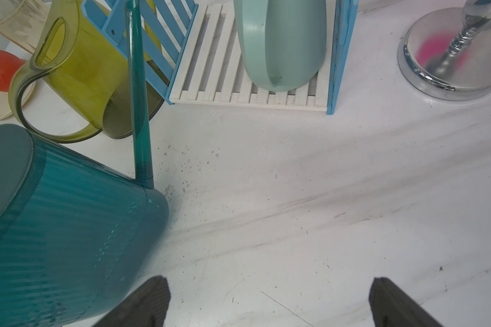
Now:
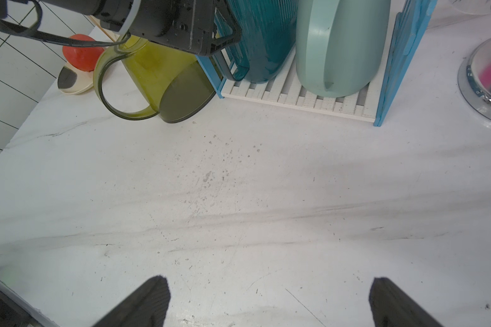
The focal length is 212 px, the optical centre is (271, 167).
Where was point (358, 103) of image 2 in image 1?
[309, 94]
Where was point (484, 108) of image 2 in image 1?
[422, 85]
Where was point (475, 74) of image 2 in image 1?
[411, 53]
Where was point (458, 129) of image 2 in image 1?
[403, 108]
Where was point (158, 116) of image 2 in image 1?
[103, 134]
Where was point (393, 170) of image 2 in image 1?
[349, 155]
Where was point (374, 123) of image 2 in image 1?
[327, 112]
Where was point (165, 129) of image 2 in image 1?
[113, 146]
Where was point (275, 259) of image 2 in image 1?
[247, 263]
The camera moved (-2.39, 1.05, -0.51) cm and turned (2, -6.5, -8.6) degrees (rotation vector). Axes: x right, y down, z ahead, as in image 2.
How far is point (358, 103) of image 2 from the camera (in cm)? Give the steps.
Match in image 1: (309, 94)
Lens distortion: small
Corrected for the turn = (309, 94) rotated by (-2, 6.5, 8.6) degrees = (344, 109)
Disparity in x = 344 - 358 = -14 px
Pixels from centre = 344 - 271 = 73 px
Depth = (focal length × move right - pixels from centre × move ahead) / disparity = (212 × (-2.39) - 73 × (-0.51)) / (-14) = (-506.68 - (-37.23)) / (-14) = -469.45 / (-14) = 33.5 cm
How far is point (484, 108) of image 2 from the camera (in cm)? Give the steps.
Match in image 1: (422, 85)
Lens distortion: small, but non-square pixels can throw off triangulation
Estimated depth ≈ 29.3 cm
